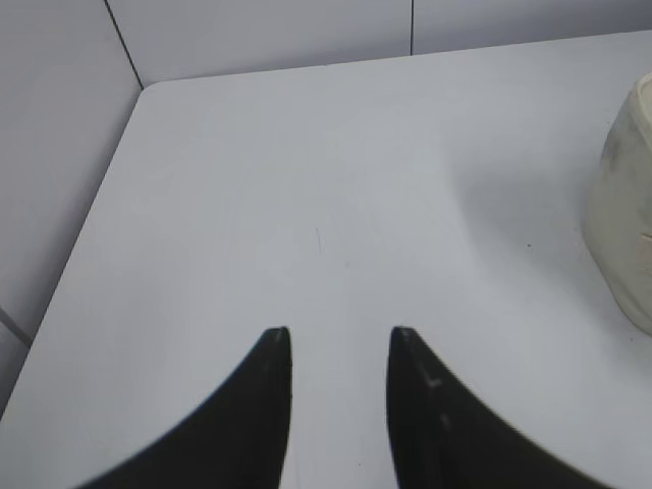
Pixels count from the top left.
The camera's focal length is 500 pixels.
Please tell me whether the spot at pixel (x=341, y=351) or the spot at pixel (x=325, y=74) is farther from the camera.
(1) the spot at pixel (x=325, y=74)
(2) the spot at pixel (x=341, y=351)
1
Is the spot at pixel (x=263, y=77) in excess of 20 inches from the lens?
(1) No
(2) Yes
2
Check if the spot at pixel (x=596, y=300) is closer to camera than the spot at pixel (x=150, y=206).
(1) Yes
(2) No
1
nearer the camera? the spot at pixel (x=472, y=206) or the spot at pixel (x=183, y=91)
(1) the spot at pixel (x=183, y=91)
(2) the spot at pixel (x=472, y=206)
2
